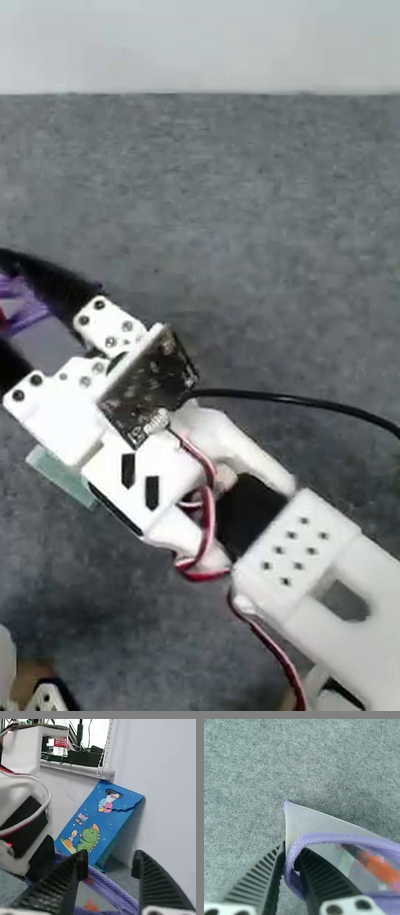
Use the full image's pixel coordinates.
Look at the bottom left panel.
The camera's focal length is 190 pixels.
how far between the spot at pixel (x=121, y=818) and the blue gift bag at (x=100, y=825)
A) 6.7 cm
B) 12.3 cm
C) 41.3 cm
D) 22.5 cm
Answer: A
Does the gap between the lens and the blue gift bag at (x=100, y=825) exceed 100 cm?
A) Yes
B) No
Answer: B
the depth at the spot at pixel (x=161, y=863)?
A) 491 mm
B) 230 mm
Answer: A
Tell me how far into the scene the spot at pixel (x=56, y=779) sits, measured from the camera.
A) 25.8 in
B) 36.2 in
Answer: B
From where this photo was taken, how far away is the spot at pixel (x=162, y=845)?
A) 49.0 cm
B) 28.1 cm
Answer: A
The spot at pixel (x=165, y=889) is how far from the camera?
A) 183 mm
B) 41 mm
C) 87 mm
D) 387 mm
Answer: C
